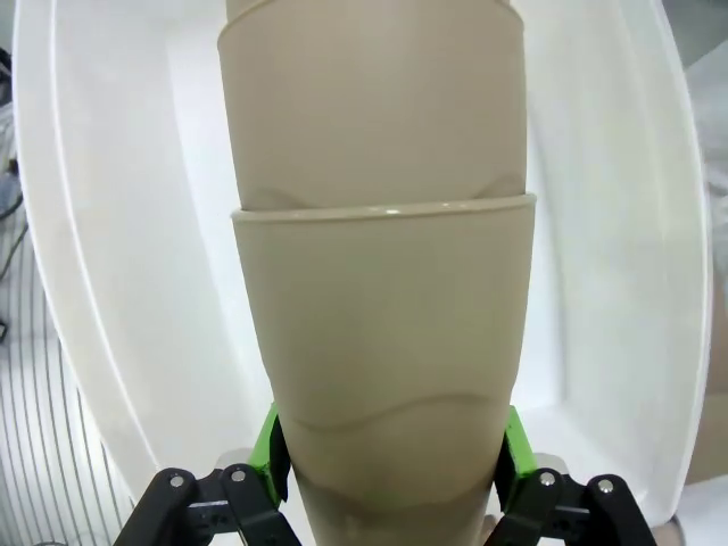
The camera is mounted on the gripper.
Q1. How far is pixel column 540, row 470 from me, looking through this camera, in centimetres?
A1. 9.1 centimetres

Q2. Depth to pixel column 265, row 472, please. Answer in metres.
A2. 0.096 metres

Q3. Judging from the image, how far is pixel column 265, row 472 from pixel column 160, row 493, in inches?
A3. 1.1 inches

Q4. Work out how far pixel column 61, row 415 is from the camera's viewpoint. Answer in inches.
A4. 17.3 inches

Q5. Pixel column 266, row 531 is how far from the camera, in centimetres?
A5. 7.8 centimetres

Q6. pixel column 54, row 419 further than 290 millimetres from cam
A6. Yes

